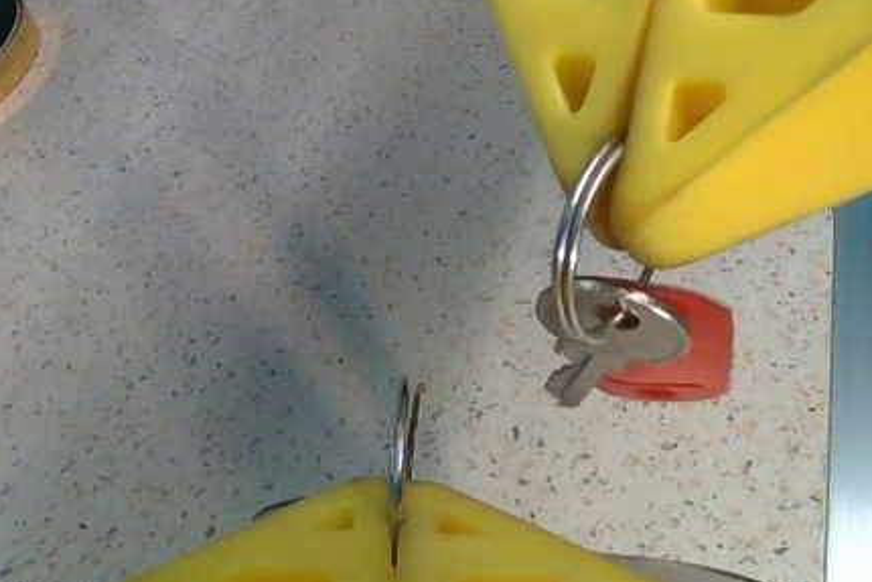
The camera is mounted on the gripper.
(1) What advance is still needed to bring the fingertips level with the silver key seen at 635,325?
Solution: The approach depth from the fingertips to the silver key seen at 635,325 is about 15 mm.
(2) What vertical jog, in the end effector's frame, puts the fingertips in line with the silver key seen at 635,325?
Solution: Looking through the wrist camera, the vertical separation between the gripper's forward line and the silver key seen at 635,325 is 19 mm up.
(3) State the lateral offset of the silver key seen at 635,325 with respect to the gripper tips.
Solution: The left/right gap between the gripper fingers and the silver key seen at 635,325 measures 29 mm right.
